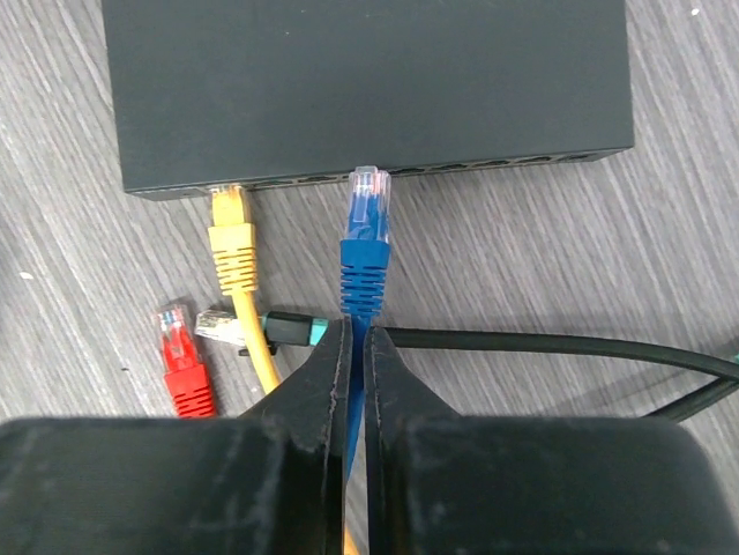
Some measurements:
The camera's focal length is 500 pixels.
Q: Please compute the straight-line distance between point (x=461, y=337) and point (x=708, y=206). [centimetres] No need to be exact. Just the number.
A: 11
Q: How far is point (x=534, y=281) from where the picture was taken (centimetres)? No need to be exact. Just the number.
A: 18
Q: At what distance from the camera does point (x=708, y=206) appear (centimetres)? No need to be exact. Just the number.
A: 19
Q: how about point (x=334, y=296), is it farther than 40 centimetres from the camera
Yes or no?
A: no
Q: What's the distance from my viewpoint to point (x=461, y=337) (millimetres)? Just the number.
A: 173
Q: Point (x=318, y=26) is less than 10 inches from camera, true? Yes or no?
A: yes
